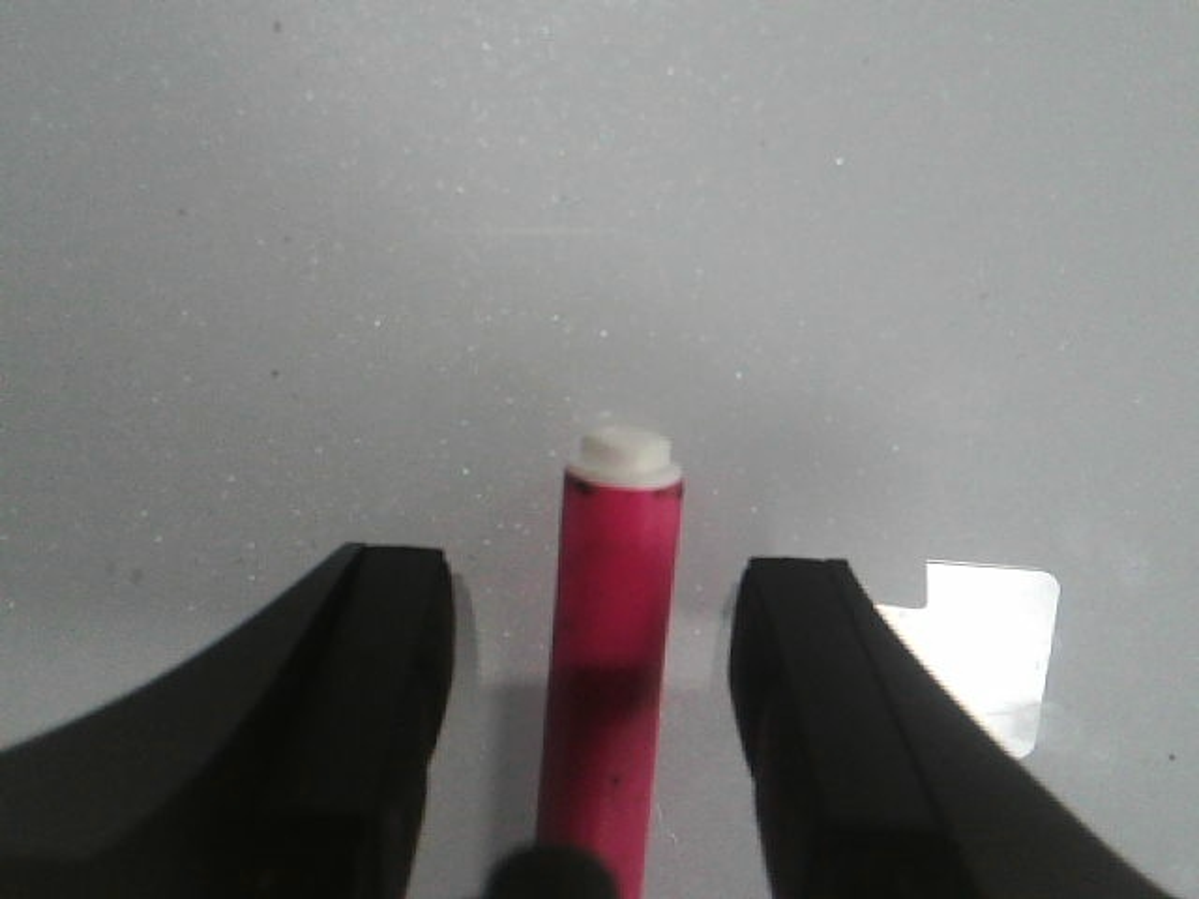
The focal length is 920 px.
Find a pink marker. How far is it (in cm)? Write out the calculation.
Location: (622, 495)
Edges: (589, 849), (629, 430)
Size in the image = √((629 - 589)² + (849 - 430)²) = 421 px
Actual size ≈ 5.7 cm
Distance from the camera = focal length × actual size / size in the image = 920 × 5.7 / 421 = 12.5 cm
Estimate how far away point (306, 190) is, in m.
0.127
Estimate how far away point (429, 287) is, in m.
0.128
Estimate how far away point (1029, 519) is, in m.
0.135
